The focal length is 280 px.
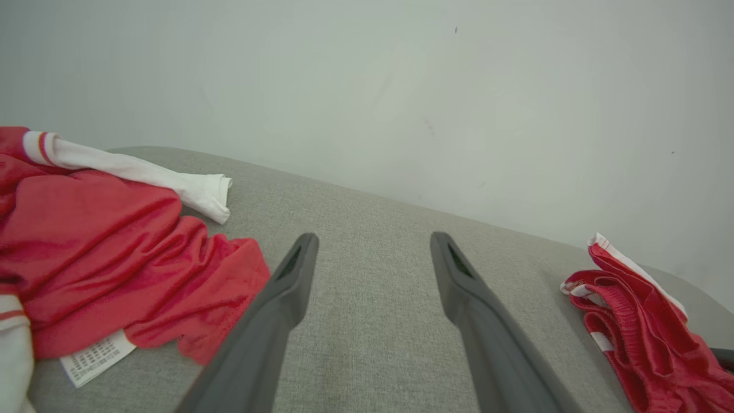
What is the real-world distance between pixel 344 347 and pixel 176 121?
0.557 metres

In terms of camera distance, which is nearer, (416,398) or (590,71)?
(416,398)

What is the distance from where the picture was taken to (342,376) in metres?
0.162

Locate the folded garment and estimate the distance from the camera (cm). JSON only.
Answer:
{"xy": [643, 327], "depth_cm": 20.1}

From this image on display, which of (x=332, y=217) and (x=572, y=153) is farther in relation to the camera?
(x=572, y=153)

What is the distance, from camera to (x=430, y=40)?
47.6 centimetres

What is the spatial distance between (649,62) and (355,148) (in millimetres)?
573

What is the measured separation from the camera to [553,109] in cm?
53.6

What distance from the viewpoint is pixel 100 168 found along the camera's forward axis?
19.3 cm

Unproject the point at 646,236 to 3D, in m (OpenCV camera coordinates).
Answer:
(0.719, 0.095, 0.695)

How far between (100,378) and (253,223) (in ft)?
0.480

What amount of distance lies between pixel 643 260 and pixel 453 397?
0.896 m

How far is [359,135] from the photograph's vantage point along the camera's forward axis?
553mm

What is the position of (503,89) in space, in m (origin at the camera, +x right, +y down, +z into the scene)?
(0.255, -0.202, 0.518)

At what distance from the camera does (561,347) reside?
0.227 meters

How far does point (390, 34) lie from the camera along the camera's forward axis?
471 millimetres

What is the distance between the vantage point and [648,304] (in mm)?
214

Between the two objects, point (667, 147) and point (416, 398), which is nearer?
point (416, 398)
